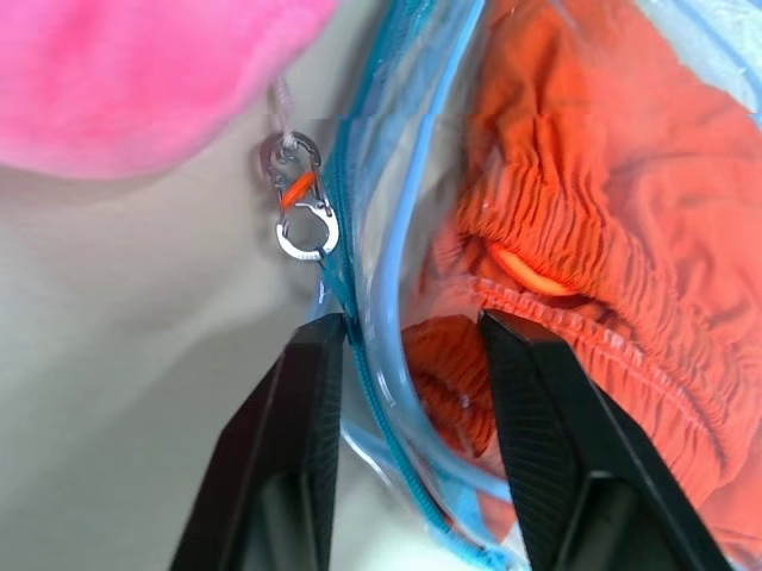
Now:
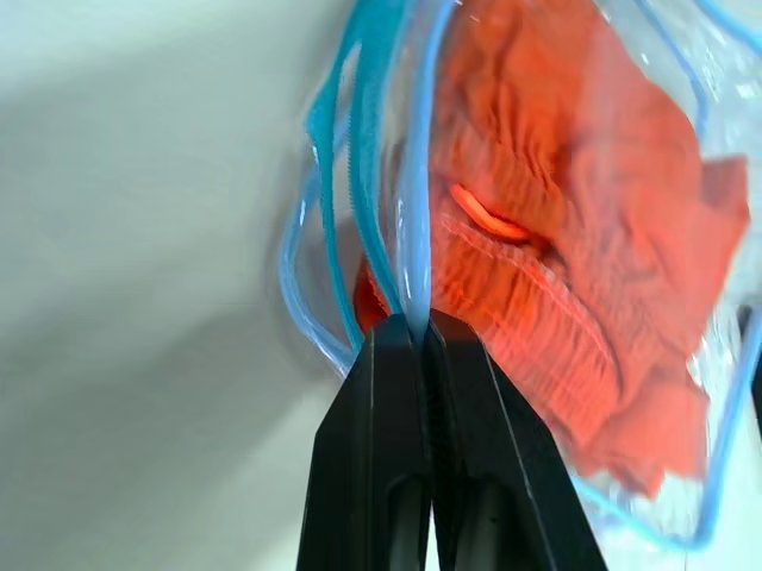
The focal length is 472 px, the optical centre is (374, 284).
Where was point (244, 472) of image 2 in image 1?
out of view
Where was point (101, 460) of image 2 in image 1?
out of view
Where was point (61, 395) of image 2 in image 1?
out of view
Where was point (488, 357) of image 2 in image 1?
on the gripper
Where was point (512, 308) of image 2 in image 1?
hidden
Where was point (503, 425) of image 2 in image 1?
on the gripper
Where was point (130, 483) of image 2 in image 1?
out of view
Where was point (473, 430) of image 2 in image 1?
on the gripper
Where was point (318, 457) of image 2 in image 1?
on the gripper
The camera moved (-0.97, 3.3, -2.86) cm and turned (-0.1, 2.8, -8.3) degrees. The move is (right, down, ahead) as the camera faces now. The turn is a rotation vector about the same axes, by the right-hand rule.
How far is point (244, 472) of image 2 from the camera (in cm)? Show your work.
In image 1: out of view, so can't triangulate
Depth by eye ≈ 12.1 cm
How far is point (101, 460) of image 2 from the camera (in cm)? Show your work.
In image 1: out of view, so can't triangulate
Depth by eye ≈ 10.6 cm
